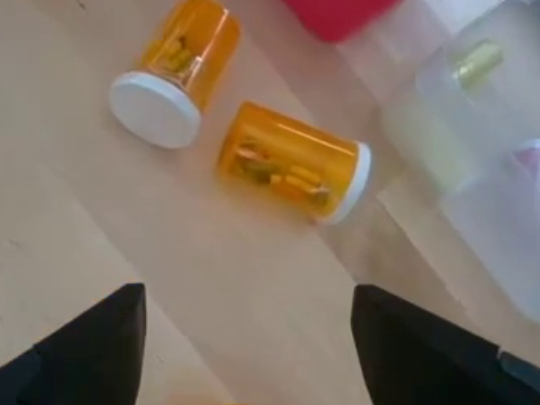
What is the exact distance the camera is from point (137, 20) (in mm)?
273

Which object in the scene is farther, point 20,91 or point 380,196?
point 380,196

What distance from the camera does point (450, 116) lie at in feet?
0.94

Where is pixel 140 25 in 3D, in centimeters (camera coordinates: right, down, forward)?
(-7.3, -9.9, 27.4)

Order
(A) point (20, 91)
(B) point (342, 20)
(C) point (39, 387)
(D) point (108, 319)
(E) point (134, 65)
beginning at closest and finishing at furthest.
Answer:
(C) point (39, 387), (D) point (108, 319), (A) point (20, 91), (E) point (134, 65), (B) point (342, 20)

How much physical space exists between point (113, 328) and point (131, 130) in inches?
7.60

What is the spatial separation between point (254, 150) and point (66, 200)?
0.10 m

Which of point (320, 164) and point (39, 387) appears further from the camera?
point (320, 164)

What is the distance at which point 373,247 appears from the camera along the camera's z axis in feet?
0.99

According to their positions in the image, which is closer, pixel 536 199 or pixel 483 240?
pixel 536 199

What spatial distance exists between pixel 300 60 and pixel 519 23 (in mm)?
151

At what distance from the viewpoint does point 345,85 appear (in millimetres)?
325

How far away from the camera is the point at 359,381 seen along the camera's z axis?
0.28 metres

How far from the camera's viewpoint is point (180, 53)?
23.6 cm

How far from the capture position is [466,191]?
1.012ft

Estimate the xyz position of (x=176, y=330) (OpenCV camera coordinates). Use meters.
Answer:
(-0.047, 0.063, 0.239)

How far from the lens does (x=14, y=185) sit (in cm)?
22.3

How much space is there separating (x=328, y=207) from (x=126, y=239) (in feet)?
0.34

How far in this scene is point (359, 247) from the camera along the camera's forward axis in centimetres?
29.8

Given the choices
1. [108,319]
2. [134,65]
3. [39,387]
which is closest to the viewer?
[39,387]

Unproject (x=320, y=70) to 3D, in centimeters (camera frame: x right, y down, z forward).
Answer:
(3.1, -8.3, 32.0)

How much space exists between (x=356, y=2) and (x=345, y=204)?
116 millimetres

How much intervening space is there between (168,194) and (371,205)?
12.7 centimetres
